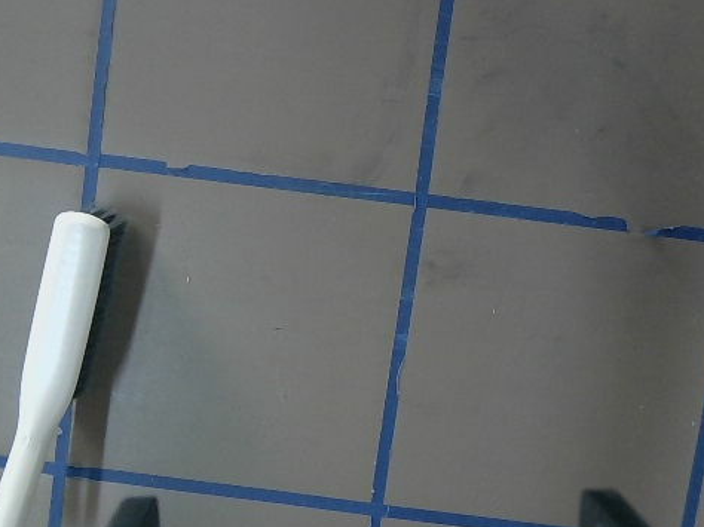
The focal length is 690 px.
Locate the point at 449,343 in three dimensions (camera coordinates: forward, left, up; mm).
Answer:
(519, -73, -60)

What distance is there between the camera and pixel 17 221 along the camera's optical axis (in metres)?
0.50

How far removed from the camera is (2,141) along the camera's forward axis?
495 mm

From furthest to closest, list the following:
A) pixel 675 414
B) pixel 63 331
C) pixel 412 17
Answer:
pixel 675 414
pixel 412 17
pixel 63 331

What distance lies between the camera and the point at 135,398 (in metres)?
0.52

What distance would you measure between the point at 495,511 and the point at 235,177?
0.32 meters

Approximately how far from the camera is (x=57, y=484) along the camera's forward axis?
52.3cm

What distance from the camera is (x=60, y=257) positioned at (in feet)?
1.48

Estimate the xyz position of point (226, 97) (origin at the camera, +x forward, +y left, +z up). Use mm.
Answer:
(497, 92, 122)

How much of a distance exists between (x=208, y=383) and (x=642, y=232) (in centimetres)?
34.2

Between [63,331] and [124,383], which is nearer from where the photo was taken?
[63,331]

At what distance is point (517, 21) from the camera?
1.631ft

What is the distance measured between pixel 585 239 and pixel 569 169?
2.08 inches

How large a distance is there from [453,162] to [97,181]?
0.26 meters

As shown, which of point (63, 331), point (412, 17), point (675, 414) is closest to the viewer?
point (63, 331)

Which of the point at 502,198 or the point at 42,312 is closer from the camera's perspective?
the point at 42,312

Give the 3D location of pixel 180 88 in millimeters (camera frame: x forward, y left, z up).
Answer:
(495, 125, 128)

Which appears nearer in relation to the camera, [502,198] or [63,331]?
[63,331]

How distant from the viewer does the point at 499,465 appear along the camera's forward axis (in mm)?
530

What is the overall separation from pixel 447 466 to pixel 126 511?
1.391ft

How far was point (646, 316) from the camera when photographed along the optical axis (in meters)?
0.52

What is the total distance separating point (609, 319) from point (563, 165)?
0.12m

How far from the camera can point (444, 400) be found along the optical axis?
0.52m
